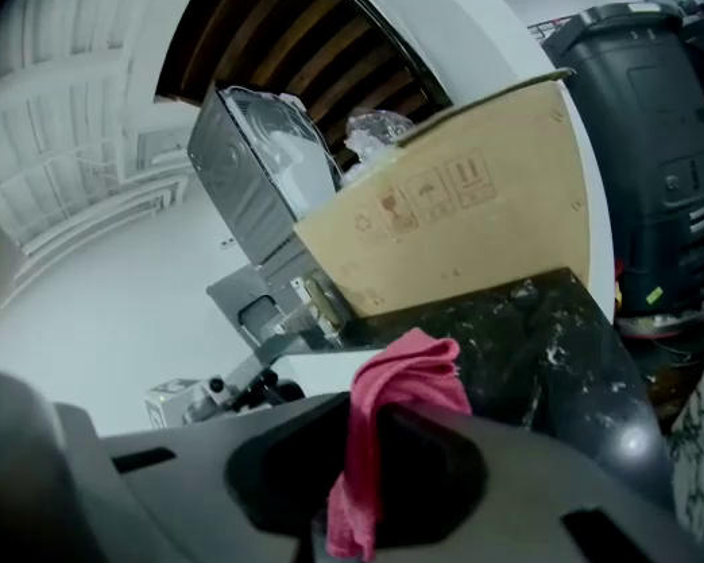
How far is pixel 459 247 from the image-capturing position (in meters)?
0.294

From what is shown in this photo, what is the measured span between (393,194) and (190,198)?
2901 mm

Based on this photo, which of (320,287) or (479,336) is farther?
(320,287)

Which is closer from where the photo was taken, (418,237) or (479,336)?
(479,336)

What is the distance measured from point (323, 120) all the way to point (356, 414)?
6.879 ft

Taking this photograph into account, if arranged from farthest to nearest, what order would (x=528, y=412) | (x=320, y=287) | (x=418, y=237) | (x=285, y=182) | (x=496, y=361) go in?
(x=285, y=182) > (x=320, y=287) > (x=418, y=237) > (x=496, y=361) > (x=528, y=412)

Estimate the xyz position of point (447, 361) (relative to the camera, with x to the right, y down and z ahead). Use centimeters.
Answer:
(5.2, 4.4, 9.9)

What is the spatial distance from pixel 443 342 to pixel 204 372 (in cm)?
242.0

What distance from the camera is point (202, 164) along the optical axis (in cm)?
88.0

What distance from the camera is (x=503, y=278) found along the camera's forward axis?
28.7cm

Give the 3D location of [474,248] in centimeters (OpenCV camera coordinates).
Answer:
(18.9, -5.4, 28.5)

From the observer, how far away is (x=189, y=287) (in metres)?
1.899

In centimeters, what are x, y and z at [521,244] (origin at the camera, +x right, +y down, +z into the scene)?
(25.1, -6.0, 24.8)

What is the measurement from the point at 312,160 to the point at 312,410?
1.015 m

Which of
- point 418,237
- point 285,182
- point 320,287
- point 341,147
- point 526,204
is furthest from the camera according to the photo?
point 341,147

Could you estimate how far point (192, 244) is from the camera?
2040 mm

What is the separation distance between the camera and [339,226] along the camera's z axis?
376mm

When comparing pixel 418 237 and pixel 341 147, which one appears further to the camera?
pixel 341 147

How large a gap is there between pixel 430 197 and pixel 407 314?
0.736 feet

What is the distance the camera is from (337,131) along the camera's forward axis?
1.686m

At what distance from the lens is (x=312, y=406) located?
8.6 cm

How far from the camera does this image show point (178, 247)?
1922mm

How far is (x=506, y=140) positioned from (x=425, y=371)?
0.921ft
